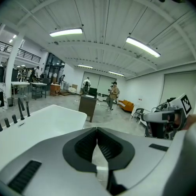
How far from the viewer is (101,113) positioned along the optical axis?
8.821ft

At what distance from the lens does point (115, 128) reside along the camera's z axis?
5.727 feet

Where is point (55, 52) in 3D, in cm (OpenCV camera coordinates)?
(-258.3, -279.6, 254.1)

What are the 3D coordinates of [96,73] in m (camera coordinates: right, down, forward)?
(-0.165, -2.199, 5.027)

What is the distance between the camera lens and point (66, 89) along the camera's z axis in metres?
5.324

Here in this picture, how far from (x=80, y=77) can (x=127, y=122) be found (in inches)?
193.71

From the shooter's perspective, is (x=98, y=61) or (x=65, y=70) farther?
(x=65, y=70)

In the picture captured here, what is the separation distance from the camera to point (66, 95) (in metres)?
4.593

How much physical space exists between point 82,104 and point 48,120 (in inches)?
42.91

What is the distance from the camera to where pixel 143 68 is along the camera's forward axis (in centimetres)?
275.7

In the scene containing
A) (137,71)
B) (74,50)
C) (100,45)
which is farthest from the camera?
(137,71)

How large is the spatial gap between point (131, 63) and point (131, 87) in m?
2.264

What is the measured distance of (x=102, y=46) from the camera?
1.911 meters

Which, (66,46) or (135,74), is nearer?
(66,46)

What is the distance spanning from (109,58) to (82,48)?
1.565m

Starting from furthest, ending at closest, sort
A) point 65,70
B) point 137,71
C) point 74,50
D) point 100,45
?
point 65,70 > point 137,71 > point 74,50 > point 100,45

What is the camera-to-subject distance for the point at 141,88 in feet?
11.200

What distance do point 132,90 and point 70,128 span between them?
4.898 metres

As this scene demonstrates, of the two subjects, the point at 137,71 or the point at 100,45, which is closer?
the point at 100,45

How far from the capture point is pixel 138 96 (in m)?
3.575

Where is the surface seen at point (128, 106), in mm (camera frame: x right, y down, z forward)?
(2102, 611, 3755)

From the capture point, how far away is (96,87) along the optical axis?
530.7 cm

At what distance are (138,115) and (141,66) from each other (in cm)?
275.0
